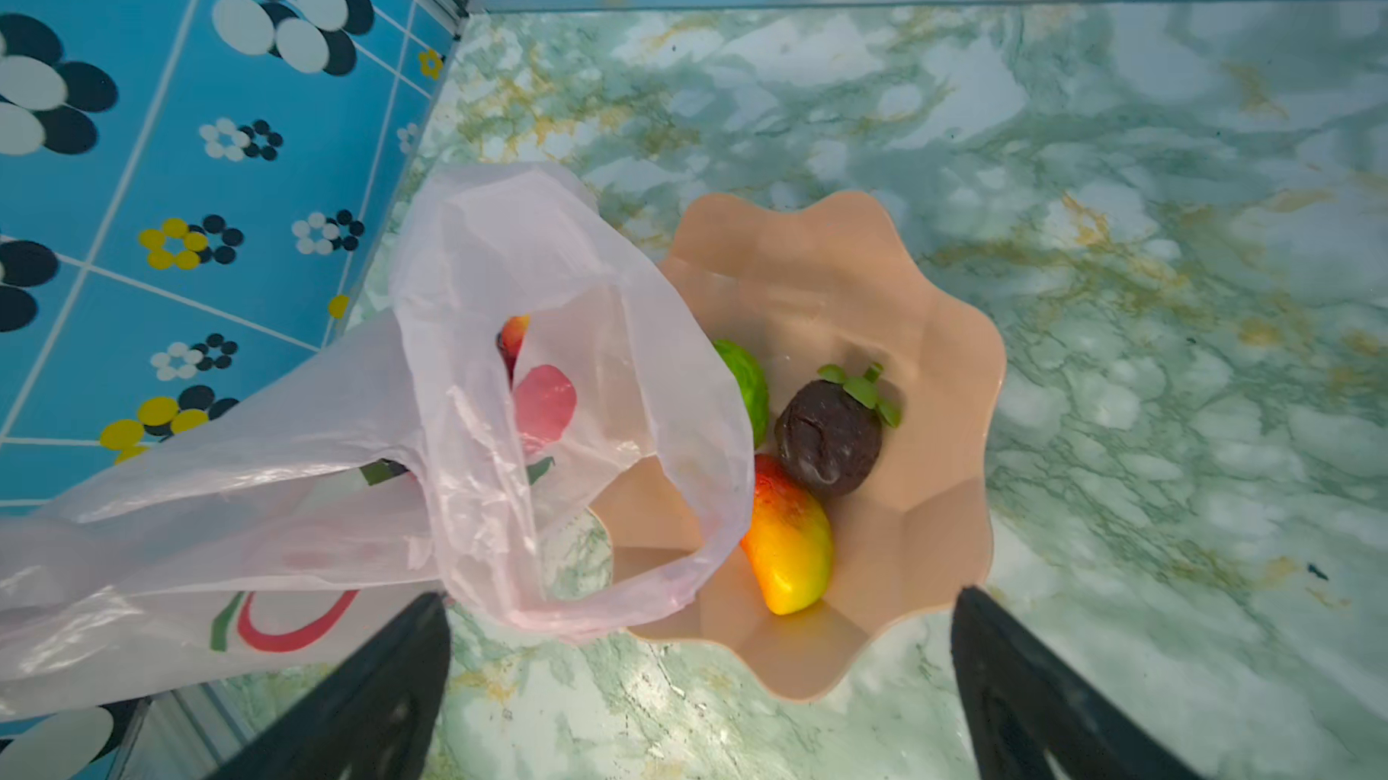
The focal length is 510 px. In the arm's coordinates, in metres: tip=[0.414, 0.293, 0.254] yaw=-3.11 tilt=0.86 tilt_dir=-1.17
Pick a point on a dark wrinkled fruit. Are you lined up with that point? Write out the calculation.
Dark wrinkled fruit: pixel (826, 429)
Going straight down, the gripper lands at: (838, 544)
Offset right in the image ≈ 0.001 m
Offset up in the image ≈ 0.054 m
Image right, in the arm's axes = (cos(yaw), sin(yaw)) = (cos(-3.11), sin(-3.11)) = (-1.000, -0.032)
Image up, in the arm's axes = (-sin(yaw), cos(yaw)) = (0.032, -1.000)
Move = offset right * image right + offset up * image up = 0.001 * (-1.000, -0.032) + 0.054 * (0.032, -1.000) = (0.001, -0.054) m
Target = tip + move = (0.414, 0.293) + (0.001, -0.054) = (0.415, 0.239) m
Distance to move = sqrt(0.001^2 + (-0.054)^2) = 0.054 m
Lined up (within 0.02 m)? 0.054 >= 0.02, so no
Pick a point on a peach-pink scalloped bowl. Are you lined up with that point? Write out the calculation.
Peach-pink scalloped bowl: pixel (811, 287)
Going straight down, the gripper lands at: (838, 544)
Offset right in the image ≈ -0.005 m
Offset up in the image ≈ 0.138 m
Image right, in the arm's axes = (cos(yaw), sin(yaw)) = (cos(-3.11), sin(-3.11)) = (-1.000, -0.032)
Image up, in the arm's axes = (-sin(yaw), cos(yaw)) = (0.032, -1.000)
Move = offset right * image right + offset up * image up = -0.005 * (-1.000, -0.032) + 0.138 * (0.032, -1.000) = (0.009, -0.138) m
Target = tip + move = (0.414, 0.293) + (0.009, -0.138) = (0.423, 0.155) m
Distance to move = sqrt(0.009^2 + (-0.138)^2) = 0.138 m
Lined up (within 0.02 m)? 0.138 >= 0.02, so no
